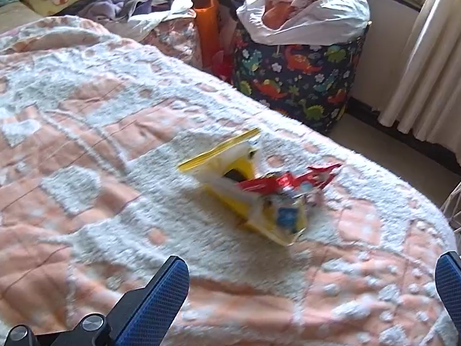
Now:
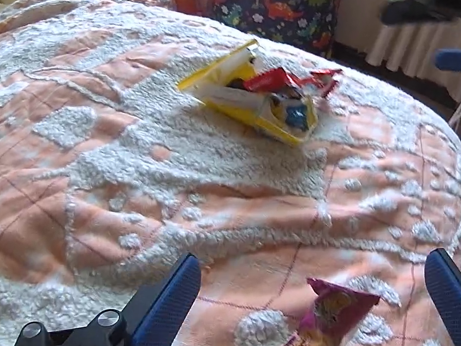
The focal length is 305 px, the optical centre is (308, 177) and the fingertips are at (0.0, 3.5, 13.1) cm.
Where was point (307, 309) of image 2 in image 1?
out of view
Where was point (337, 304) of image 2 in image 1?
out of view
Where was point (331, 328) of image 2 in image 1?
out of view
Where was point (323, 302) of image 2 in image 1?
out of view
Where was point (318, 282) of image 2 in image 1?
out of view
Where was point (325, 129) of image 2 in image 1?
[315, 227]
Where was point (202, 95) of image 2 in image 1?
[202, 180]
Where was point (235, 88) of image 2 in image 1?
[233, 180]
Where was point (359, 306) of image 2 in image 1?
out of view
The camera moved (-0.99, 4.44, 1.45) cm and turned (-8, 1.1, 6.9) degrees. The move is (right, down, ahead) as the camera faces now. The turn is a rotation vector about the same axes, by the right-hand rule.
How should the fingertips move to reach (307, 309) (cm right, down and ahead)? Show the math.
Same point in image 1: out of view, so can't triangulate
Depth ≈ 14.0 cm
Right of the camera ≈ 0.0 cm
Down from the camera ≈ 6.5 cm
Offset = (right, down, depth) - fingertips = (0.0, 6.5, 14.0) - (0.0, 3.5, 13.1) = (0.0, 3.0, 0.9) cm
Would closing now pinch that exact spot? no
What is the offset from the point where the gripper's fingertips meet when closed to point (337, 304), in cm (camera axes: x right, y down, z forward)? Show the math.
Same point in image 1: out of view, so can't triangulate
Depth ≈ 11.7 cm
Right of the camera ≈ 1.2 cm
Down from the camera ≈ 5.2 cm
Offset = (right, down, depth) - fingertips = (1.2, 5.2, 11.7) - (0.0, 3.5, 13.1) = (1.2, 1.7, -1.4) cm
Would closing now pinch that exact spot? maybe
